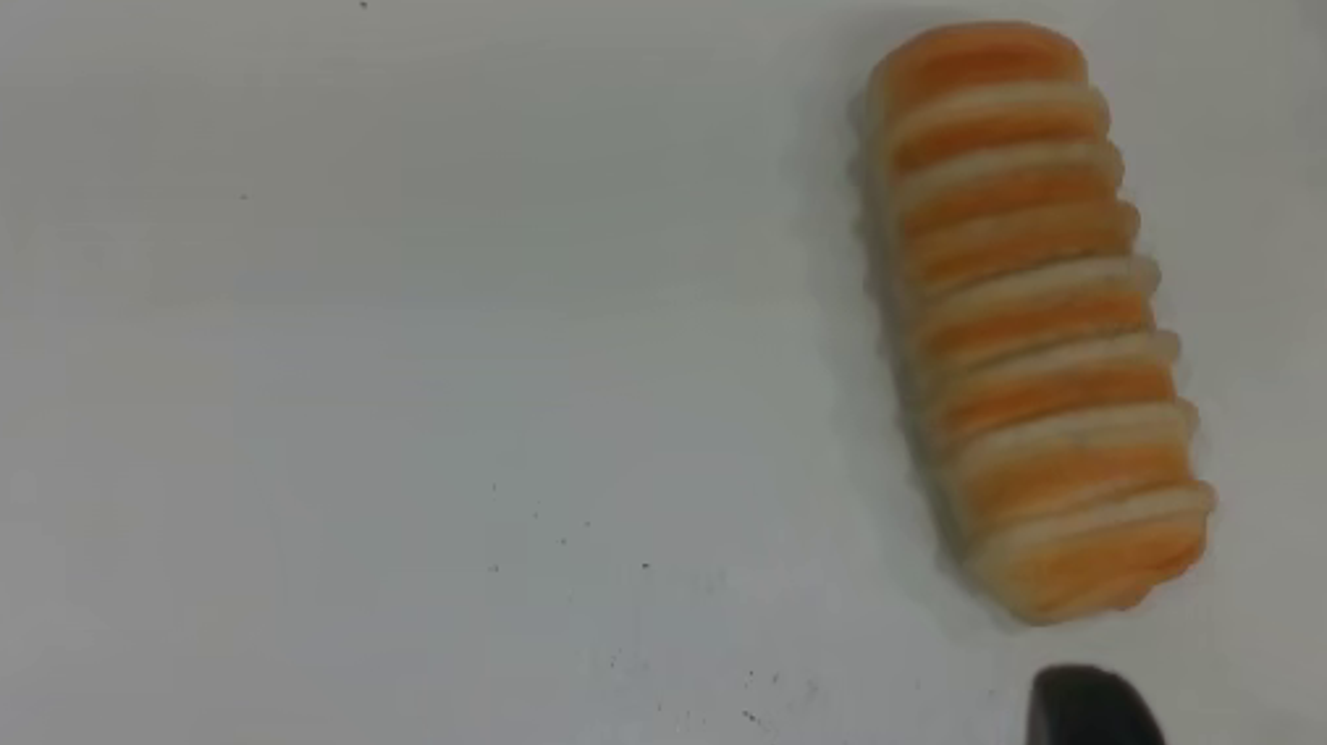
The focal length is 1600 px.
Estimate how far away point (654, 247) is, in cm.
36.0
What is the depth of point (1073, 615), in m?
0.327
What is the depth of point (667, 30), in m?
0.379
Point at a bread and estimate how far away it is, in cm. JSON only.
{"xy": [1055, 421], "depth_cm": 31.4}
